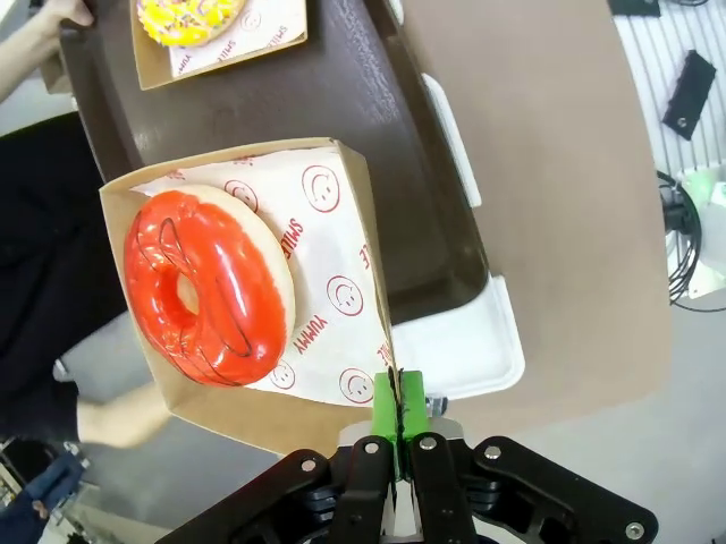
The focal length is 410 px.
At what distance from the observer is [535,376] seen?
0.591 meters

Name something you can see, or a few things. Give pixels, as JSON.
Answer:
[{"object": "red donut", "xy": [204, 288]}]

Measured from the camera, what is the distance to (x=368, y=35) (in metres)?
0.383

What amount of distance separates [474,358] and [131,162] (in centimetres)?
55.4

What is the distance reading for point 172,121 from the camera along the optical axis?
0.455 metres

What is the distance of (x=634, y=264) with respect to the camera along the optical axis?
0.502 metres

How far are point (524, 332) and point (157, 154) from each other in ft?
1.850

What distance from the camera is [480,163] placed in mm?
478

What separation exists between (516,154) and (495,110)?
61 millimetres

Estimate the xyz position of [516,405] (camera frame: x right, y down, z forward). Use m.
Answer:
(0.264, 0.203, 0.616)

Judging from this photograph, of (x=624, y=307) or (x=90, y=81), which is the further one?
(x=624, y=307)

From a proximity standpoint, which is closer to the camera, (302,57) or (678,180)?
(302,57)

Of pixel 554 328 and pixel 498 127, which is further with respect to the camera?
pixel 554 328

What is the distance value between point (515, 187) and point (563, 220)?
8.2 centimetres

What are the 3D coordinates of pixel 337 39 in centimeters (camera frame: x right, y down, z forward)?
(-1.9, -25.9, 38.9)

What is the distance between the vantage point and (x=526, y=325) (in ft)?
1.830

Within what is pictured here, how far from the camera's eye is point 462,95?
449mm

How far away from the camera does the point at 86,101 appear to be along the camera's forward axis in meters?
0.439
